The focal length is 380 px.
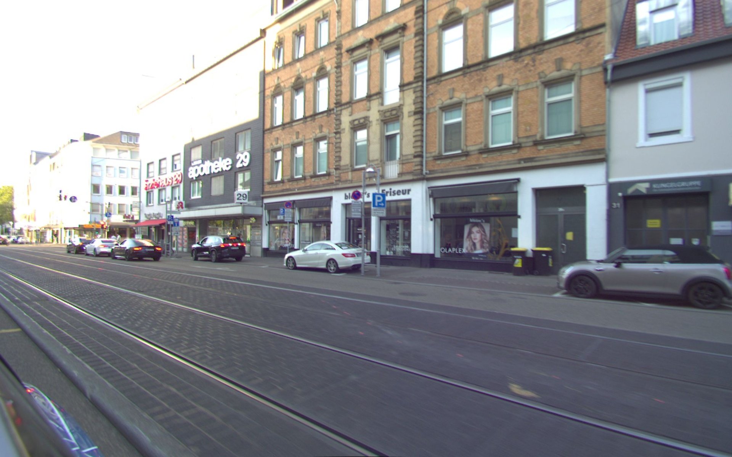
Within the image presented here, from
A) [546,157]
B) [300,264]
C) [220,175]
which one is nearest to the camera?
[546,157]

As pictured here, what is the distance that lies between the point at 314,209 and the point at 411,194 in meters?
8.12

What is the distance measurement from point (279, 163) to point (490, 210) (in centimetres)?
1501

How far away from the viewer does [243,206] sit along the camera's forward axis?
1038 inches

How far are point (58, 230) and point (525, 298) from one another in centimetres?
8282

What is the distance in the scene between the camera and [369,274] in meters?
16.9

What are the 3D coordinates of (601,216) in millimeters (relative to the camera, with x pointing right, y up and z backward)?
(8597, 367, -13544)

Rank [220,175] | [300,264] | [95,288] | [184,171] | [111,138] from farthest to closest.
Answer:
[111,138], [184,171], [220,175], [300,264], [95,288]

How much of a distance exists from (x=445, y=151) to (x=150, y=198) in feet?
119

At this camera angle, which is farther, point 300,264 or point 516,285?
point 300,264

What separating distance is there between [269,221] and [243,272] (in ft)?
32.2

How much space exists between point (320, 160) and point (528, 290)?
50.7 ft

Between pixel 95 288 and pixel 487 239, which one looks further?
pixel 487 239

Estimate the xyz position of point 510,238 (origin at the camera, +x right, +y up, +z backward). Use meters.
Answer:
(7.83, -0.57, -19.77)

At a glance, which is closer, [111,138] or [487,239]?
[487,239]

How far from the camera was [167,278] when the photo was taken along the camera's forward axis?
1327 centimetres

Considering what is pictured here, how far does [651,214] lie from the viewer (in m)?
12.9

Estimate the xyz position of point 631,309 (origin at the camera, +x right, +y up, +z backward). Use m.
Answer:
(6.28, -1.86, -8.79)

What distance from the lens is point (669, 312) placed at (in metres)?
8.29

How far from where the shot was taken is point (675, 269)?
8970 millimetres

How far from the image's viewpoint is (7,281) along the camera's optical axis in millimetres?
12083

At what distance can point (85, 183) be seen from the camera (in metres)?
62.7

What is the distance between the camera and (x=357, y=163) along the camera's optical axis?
21447mm
